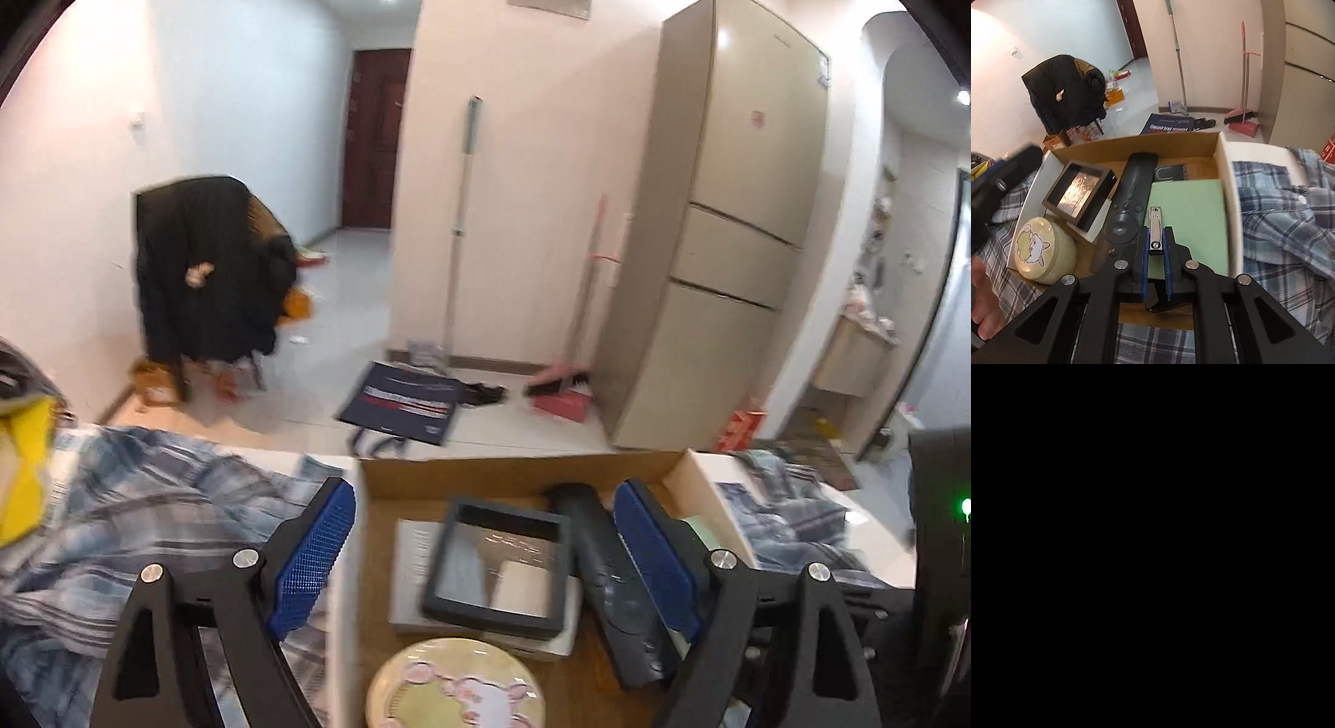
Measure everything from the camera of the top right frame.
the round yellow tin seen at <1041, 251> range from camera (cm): 12.8
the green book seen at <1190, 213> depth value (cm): 14.1
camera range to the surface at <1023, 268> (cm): 12.1
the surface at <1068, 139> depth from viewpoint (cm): 158.4
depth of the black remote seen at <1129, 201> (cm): 16.3
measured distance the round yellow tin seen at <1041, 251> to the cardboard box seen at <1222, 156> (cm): 20.0
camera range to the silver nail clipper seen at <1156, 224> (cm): 12.8
